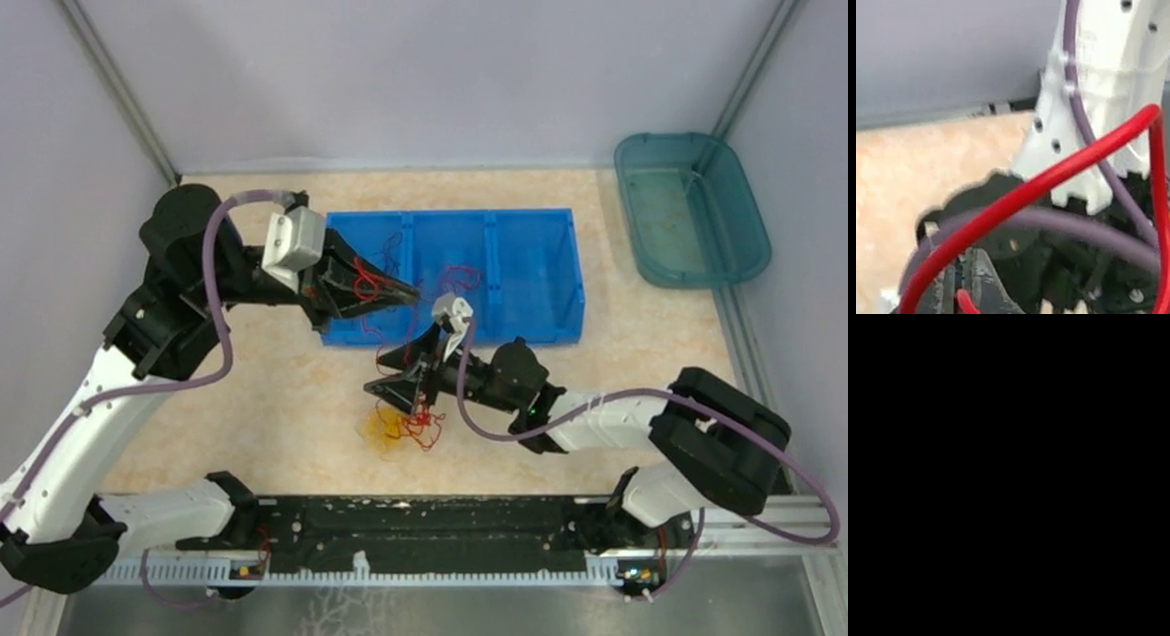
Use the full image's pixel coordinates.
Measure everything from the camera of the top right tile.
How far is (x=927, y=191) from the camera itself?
0.744 metres

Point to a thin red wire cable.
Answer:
[1157, 215]

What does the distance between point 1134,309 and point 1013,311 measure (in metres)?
0.546

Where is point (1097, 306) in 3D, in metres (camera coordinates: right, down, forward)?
(0.089, 0.162, 0.624)

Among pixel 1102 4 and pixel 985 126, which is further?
pixel 985 126

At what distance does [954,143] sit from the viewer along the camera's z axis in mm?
801

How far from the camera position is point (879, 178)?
0.764 m

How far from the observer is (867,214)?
2.373 feet

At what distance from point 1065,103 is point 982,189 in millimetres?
85

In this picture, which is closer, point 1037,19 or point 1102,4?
point 1102,4

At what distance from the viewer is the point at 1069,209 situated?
1.214 feet

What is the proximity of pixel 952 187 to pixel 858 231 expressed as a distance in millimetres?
133

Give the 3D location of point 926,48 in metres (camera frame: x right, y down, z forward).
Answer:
(-0.128, -0.156, 0.838)

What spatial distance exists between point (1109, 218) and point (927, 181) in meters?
0.416

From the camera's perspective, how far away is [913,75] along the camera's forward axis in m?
0.867

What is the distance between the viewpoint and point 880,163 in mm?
782

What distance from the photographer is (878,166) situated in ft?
2.558
